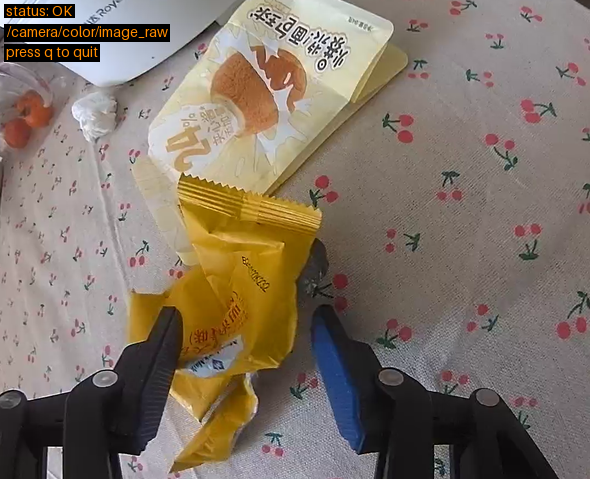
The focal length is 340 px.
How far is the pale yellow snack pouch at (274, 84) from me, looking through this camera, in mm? 157 mm
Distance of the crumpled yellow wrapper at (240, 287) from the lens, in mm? 108 mm
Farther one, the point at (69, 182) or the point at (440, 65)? the point at (69, 182)
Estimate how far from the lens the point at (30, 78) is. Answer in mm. 233 mm
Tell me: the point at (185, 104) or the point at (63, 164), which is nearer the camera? the point at (185, 104)
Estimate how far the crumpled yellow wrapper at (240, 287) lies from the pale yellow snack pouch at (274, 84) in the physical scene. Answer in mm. 106 mm
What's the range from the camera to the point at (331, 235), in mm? 136 mm
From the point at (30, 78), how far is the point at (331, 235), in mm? 334 mm
